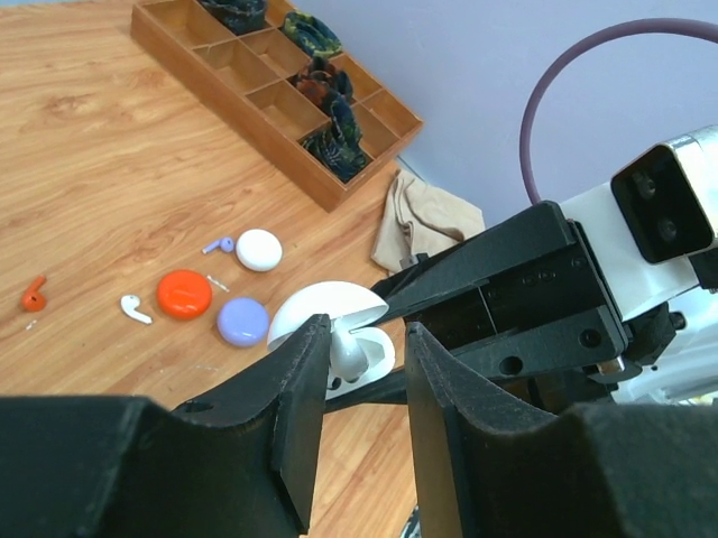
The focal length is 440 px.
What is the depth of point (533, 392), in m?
0.46
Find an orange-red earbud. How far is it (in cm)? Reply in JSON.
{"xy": [34, 302], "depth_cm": 35.0}
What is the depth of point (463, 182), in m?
0.77
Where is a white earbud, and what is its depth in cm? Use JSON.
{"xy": [348, 358], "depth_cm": 15.9}
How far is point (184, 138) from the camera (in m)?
0.52
